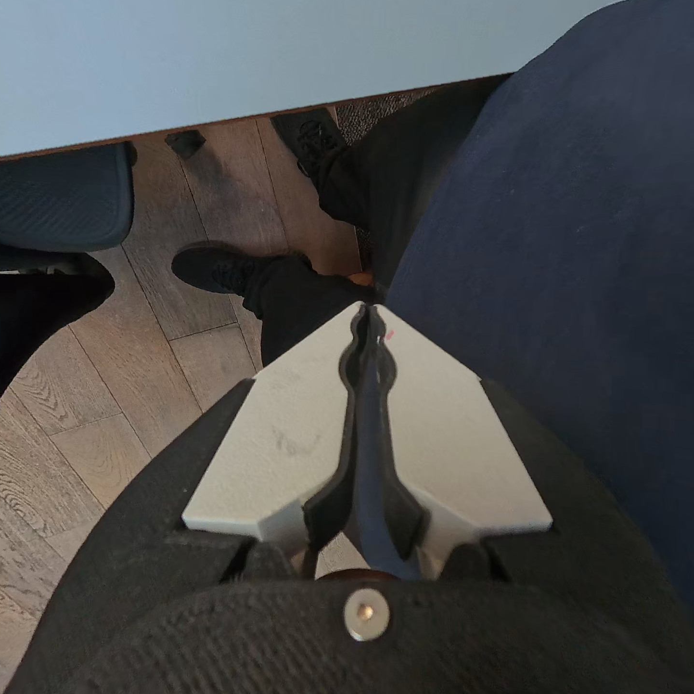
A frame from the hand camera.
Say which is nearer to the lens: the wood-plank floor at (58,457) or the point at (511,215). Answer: The point at (511,215).
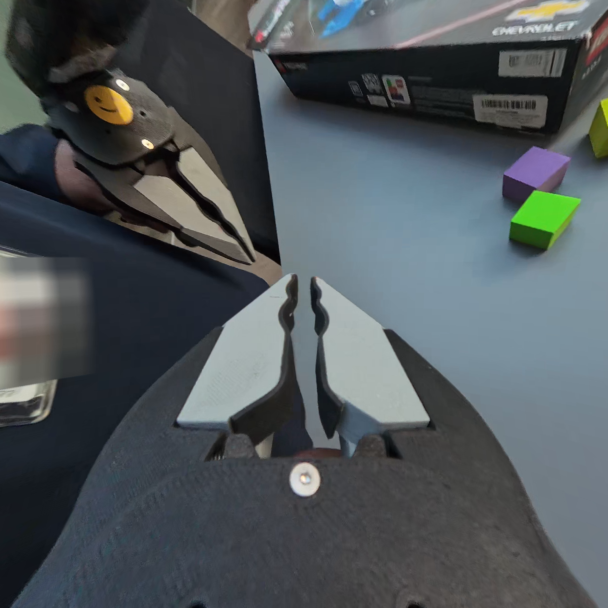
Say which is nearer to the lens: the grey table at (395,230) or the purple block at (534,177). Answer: The purple block.
